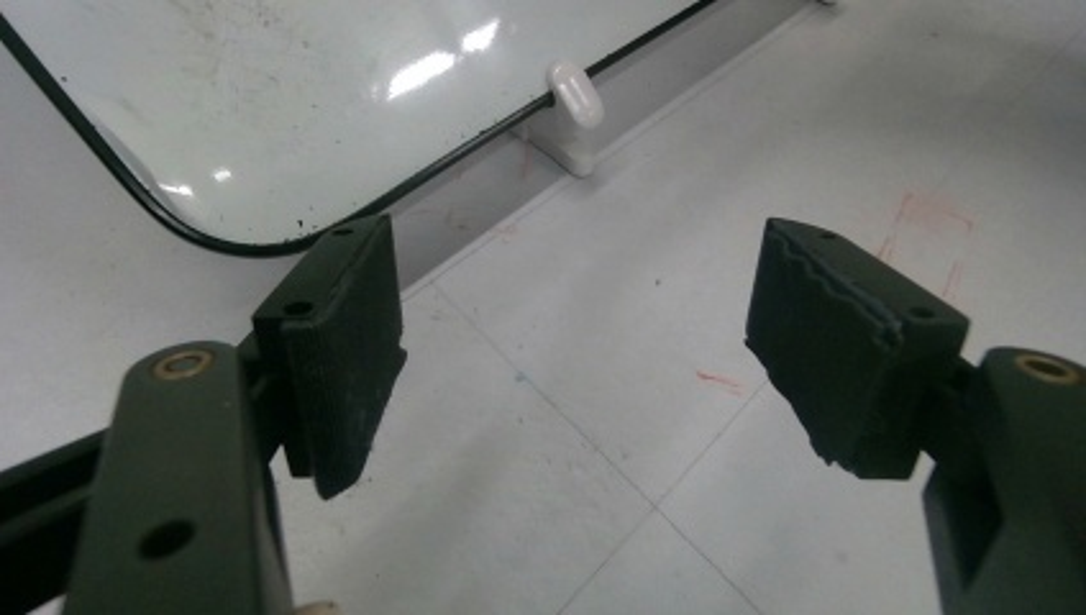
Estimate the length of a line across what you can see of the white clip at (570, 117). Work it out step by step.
Real size ≈ 3.2 cm
Opposite edges: (555, 160), (586, 76)
Size in pixels = √((586 − 555)² + (160 − 76)²) = 90 px
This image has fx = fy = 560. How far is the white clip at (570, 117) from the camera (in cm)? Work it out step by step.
Depth = focal length × real size / size in pixels = 560 × 3.2 / 90 = 19.9 cm
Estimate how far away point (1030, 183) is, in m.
0.211
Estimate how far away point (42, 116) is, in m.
0.203
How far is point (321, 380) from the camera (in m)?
0.077
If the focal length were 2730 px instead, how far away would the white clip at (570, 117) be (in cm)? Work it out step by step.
Depth = focal length × real size / size in pixels = 2730 × 3.2 / 90 = 97.1 cm
